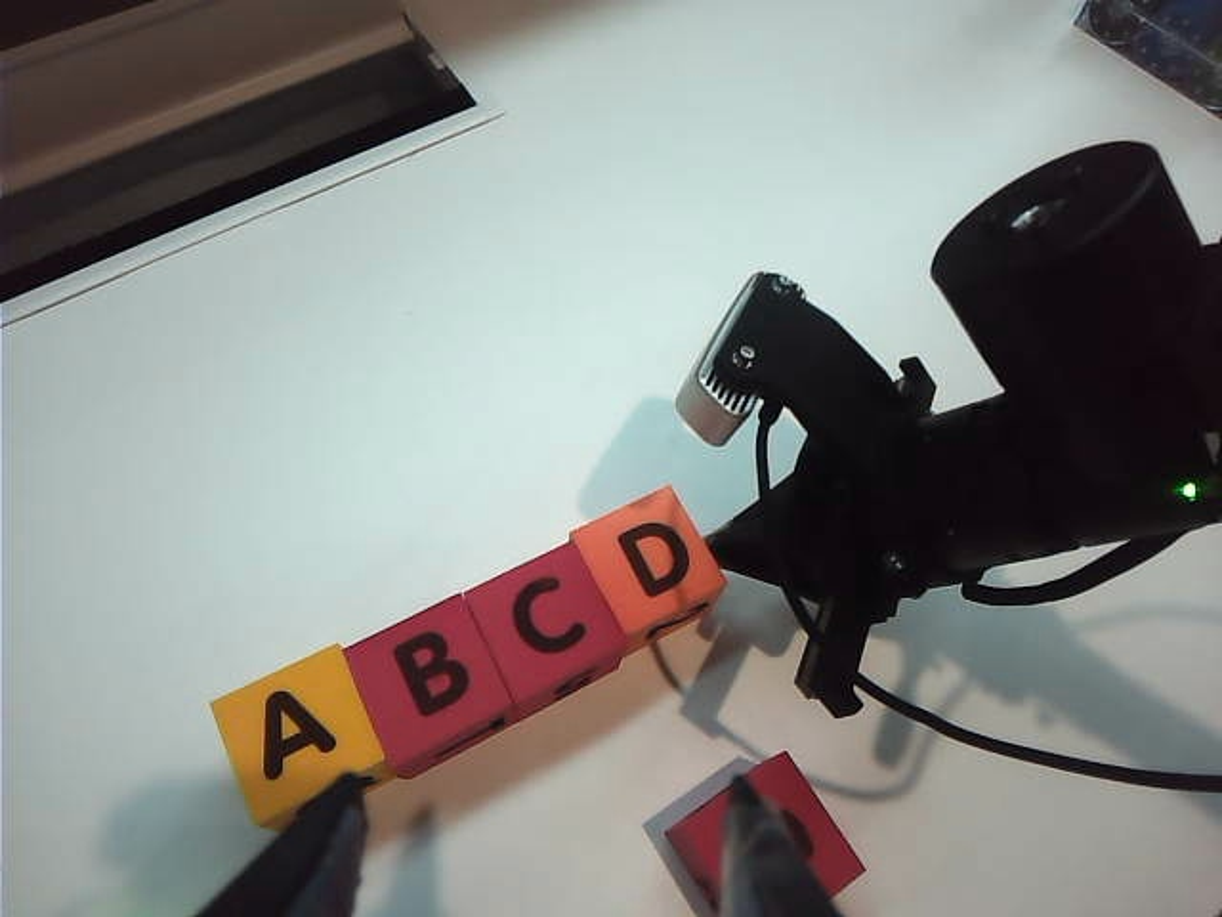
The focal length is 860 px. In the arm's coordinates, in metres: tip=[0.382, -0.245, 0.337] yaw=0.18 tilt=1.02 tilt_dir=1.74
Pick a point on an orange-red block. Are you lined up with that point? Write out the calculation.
Orange-red block: pixel (653, 562)
Spot straight below the gripper: (578, 912)
Offset right in the picture ~ 0.027 m
Offset up in the picture ~ 0.129 m
Picture right, in the arm's axes = (cos(yaw), sin(yaw)) = (cos(0.18), sin(0.18)) = (0.984, 0.179)
Picture up, in the arm's axes = (-sin(yaw), cos(yaw)) = (-0.179, 0.984)
Move = offset right * picture right + offset up * picture up = 0.027 * (0.984, 0.179) + 0.129 * (-0.179, 0.984) = (0.003, 0.132) m
Target = tip + move = (0.382, -0.245) + (0.003, 0.132) = (0.385, -0.113) m
Distance to move = sqrt(0.003**2 + 0.132**2) = 0.132 m
Lined up (within 0.02 m)? 0.132 >= 0.02, so no
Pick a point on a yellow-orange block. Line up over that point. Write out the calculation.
Yellow-orange block: pixel (293, 730)
Spot straight below the gripper: (578, 912)
Offset right in the picture ~ -0.109 m
Offset up in the picture ~ 0.056 m
Picture right, in the arm's axes = (cos(yaw), sin(yaw)) = (cos(0.18), sin(0.18)) = (0.984, 0.179)
Picture up, in the arm's axes = (-sin(yaw), cos(yaw)) = (-0.179, 0.984)
Move = offset right * picture right + offset up * picture up = -0.109 * (0.984, 0.179) + 0.056 * (-0.179, 0.984) = (-0.117, 0.036) m
Target = tip + move = (0.382, -0.245) + (-0.117, 0.036) = (0.265, -0.209) m
Distance to move = sqrt((-0.117)**2 + 0.036**2) = 0.122 m
Already lined up (within 0.02 m)? 0.122 >= 0.02, so no
